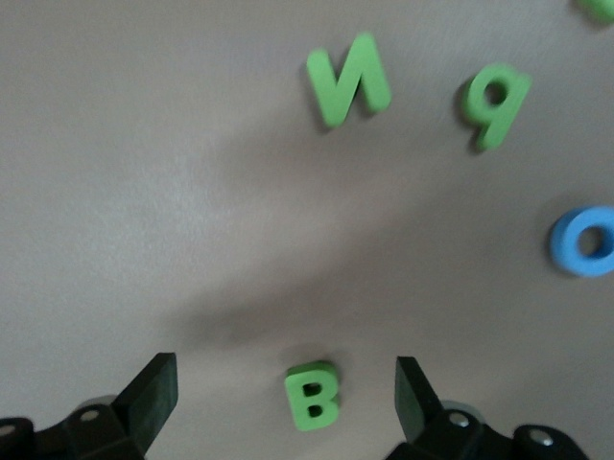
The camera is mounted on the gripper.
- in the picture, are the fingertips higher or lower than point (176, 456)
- The fingertips are higher in the picture.
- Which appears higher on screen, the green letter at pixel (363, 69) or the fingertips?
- In the image, the green letter at pixel (363, 69) appears higher than the fingertips.
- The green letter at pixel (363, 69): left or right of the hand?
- Pretty sure it's right.
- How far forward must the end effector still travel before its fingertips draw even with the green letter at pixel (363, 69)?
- About 0.005m along the axis.
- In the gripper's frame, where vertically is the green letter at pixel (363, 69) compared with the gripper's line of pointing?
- 0.133m up in the tool frame.
